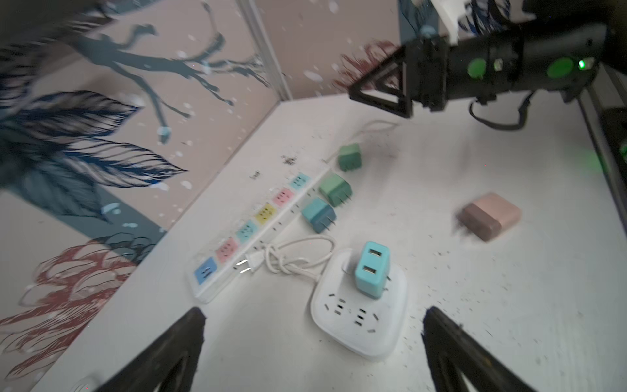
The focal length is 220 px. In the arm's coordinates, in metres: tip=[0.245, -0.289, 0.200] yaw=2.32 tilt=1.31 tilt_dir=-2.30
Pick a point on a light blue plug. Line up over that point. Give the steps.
Light blue plug: at (371, 268)
Where the gripper would land: (378, 390)
Error right in the picture ≈ 0.022 m (as if seen from straight overhead; perspective puts the point's pixel left of the landing spot)
Error up in the picture ≈ 0.077 m
Picture right, in the arm's axes = (cos(yaw), sin(yaw)) = (cos(2.32), sin(2.32)) = (-0.681, 0.732)
Picture up, in the arm's axes = (-sin(yaw), cos(yaw)) = (-0.732, -0.681)
Move = error right × picture right + error up × picture up = 0.022 × (-0.681, 0.732) + 0.077 × (-0.732, -0.681) = (-0.071, -0.036) m
Target = tip + move = (0.245, -0.289) + (-0.071, -0.036) = (0.174, -0.325) m
Length of the move = √((-0.071)² + (-0.036)²) = 0.080 m
Lined up to begin with (within 0.02 m)? 0.080 ≥ 0.02, so no
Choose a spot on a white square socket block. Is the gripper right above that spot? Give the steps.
White square socket block: at (356, 325)
Where the gripper would land: (378, 390)
Error right in the picture ≈ -0.008 m
Error up in the picture ≈ 0.046 m
Picture right, in the arm's axes = (cos(yaw), sin(yaw)) = (cos(2.32), sin(2.32)) = (-0.681, 0.732)
Picture up, in the arm's axes = (-sin(yaw), cos(yaw)) = (-0.732, -0.681)
Move = error right × picture right + error up × picture up = -0.008 × (-0.681, 0.732) + 0.046 × (-0.732, -0.681) = (-0.028, -0.037) m
Target = tip + move = (0.245, -0.289) + (-0.028, -0.037) = (0.217, -0.326) m
Length of the move = √((-0.028)² + (-0.037)²) = 0.046 m
Lined up (within 0.02 m)? 0.046 ≥ 0.02, so no
